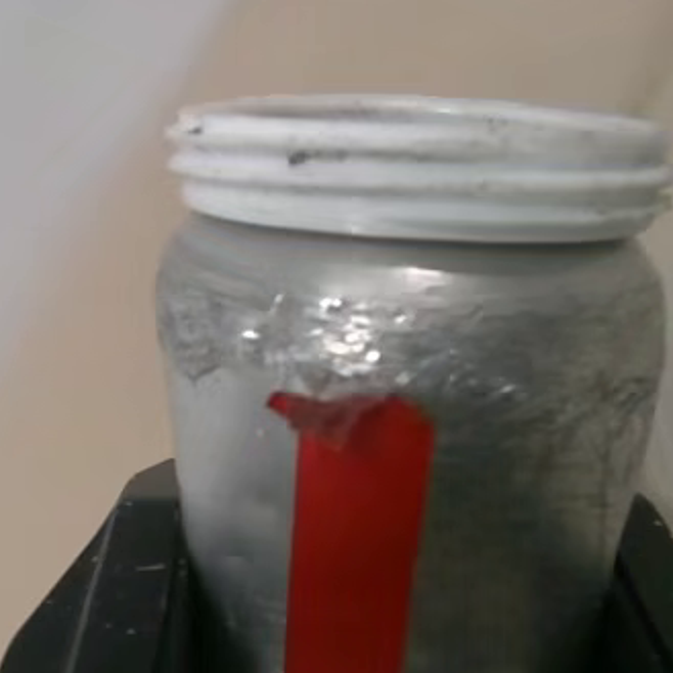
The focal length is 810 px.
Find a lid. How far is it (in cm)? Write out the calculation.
Pixel: (348, 164)
Edges: (175, 156), (672, 179)
Span in the image = √((672 - 175)² + (179 - 156)²) = 498 px
Physical span ≈ 3.8 cm
Distance = focal length × physical span / span in the image = 810 × 3.8 / 498 = 6.2 cm
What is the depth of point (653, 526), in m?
0.077
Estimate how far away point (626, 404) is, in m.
0.061
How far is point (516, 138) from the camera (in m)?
0.057
